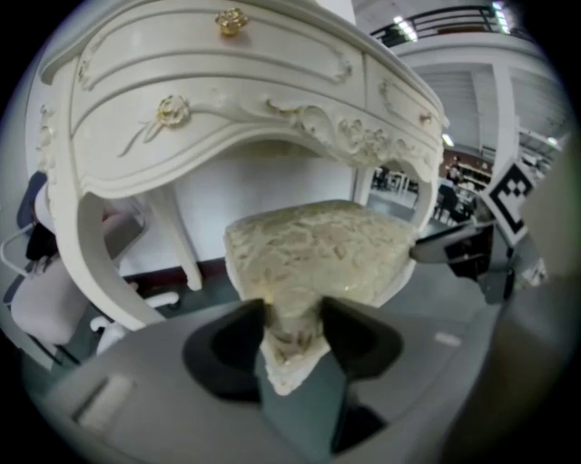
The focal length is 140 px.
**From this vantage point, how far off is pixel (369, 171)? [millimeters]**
623 millimeters

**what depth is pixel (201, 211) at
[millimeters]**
502 millimeters

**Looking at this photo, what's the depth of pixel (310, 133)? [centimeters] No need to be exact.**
14 centimeters

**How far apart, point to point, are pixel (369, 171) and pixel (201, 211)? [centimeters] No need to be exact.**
82 centimeters

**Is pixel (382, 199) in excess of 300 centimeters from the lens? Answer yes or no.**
no

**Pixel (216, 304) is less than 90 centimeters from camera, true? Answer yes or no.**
yes

